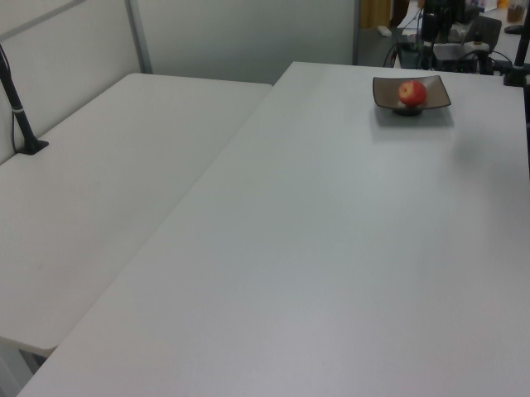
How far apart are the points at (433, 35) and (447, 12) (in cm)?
7.0
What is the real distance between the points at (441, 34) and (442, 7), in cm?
12.4
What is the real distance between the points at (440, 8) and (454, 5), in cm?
3.0
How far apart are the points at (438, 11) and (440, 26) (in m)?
0.037
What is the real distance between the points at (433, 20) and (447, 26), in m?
0.125
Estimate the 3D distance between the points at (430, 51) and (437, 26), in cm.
6.0
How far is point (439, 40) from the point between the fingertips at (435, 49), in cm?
4.5
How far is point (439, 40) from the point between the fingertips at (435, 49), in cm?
4.5
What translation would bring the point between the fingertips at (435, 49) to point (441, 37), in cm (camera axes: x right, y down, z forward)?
2.3, -3.5, 1.9
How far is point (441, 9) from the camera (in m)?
1.171
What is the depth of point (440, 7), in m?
1.166
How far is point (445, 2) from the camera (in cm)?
115.5
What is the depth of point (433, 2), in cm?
117.0
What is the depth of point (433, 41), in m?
1.201
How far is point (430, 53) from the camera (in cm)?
122.5
